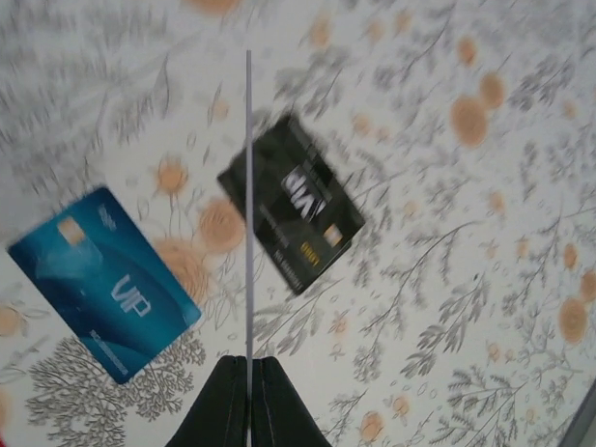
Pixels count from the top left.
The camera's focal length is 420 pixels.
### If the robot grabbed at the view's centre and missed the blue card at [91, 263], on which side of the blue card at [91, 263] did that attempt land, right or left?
Right

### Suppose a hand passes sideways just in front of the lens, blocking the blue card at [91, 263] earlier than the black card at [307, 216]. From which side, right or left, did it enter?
Left

